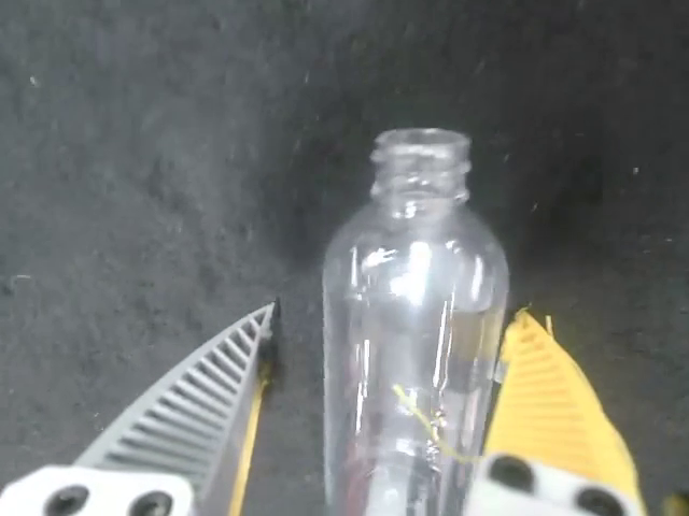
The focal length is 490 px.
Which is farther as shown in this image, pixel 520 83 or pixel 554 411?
pixel 520 83

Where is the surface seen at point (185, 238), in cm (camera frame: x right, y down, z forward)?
(-4.2, -0.4, 13.9)

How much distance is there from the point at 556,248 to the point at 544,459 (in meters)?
0.067

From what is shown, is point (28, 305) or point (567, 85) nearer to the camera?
point (567, 85)

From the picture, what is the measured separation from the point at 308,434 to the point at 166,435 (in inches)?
3.30

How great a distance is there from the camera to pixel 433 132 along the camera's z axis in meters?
0.120

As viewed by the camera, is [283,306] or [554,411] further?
[283,306]

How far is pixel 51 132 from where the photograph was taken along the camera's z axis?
0.130m

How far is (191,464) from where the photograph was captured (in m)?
0.083

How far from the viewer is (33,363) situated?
0.527 feet

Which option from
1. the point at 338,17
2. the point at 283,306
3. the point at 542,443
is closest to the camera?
the point at 542,443

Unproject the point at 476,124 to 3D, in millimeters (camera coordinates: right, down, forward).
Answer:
(35, -31, 121)

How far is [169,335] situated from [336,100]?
87 millimetres

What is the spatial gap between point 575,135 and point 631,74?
0.018 metres

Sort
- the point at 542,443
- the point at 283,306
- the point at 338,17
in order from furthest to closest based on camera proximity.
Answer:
the point at 283,306 → the point at 338,17 → the point at 542,443

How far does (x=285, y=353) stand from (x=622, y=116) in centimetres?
11.1

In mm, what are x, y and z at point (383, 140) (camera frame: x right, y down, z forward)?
(13, -28, 124)

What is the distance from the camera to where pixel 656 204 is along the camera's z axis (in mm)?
126

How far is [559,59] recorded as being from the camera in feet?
0.375

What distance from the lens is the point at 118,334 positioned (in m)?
0.154

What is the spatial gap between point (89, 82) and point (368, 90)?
0.070 meters

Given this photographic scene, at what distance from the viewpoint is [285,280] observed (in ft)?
0.465

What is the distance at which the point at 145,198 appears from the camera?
0.444ft
